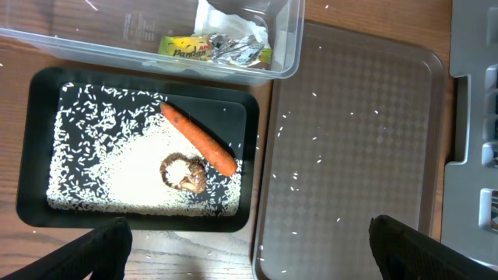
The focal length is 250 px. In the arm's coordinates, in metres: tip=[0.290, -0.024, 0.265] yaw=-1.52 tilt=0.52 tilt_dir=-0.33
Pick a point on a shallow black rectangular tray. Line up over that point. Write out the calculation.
Shallow black rectangular tray: pixel (194, 98)
Where the gripper would land: (209, 168)
Offset right in the image ~ -0.023 m
Offset up in the image ~ 0.100 m
Image right, in the arm's axes = (cos(yaw), sin(yaw)) = (cos(-1.52), sin(-1.52)) = (0.051, -0.999)
Image up, in the arm's axes = (-sin(yaw), cos(yaw)) = (0.999, 0.051)
Move = offset right * image right + offset up * image up = -0.023 * (0.051, -0.999) + 0.100 * (0.999, 0.051) = (0.099, 0.028) m
New position = tip + move = (0.290, -0.024) + (0.099, 0.028) = (0.389, 0.004) m
Length of the move = sqrt(0.099**2 + 0.028**2) = 0.103 m
Lined up already (within 0.02 m)? 0.103 >= 0.02, so no
